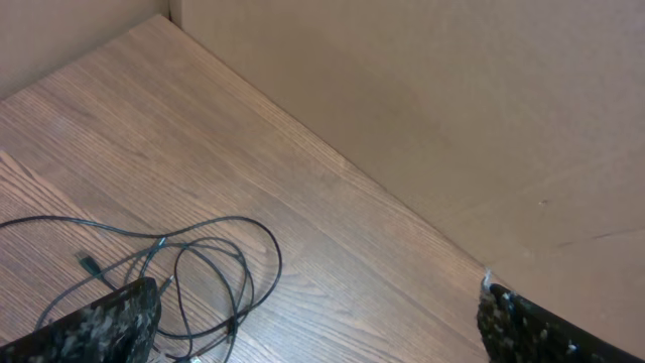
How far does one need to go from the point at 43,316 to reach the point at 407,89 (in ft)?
1.953

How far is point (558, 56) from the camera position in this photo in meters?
0.371

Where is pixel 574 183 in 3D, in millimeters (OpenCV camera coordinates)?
(363, 1, 468)

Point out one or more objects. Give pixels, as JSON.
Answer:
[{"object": "cables", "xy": [162, 242]}]

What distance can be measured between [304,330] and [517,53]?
497 mm

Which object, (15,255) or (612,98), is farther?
(15,255)

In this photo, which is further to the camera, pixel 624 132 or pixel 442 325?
pixel 442 325

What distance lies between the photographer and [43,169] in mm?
489

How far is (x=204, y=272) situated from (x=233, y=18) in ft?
1.457

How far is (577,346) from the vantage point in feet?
0.199

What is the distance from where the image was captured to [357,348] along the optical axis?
55.3cm

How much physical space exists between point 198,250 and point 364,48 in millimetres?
408

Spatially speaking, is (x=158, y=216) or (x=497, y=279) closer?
(x=158, y=216)

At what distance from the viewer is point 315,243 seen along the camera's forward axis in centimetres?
59.9

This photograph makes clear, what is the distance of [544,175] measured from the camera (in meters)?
0.486

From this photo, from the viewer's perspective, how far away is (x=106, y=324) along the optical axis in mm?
72

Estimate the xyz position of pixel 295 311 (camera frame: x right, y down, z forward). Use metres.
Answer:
(-0.046, 0.213, 0.541)

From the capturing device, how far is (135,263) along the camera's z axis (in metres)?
0.484
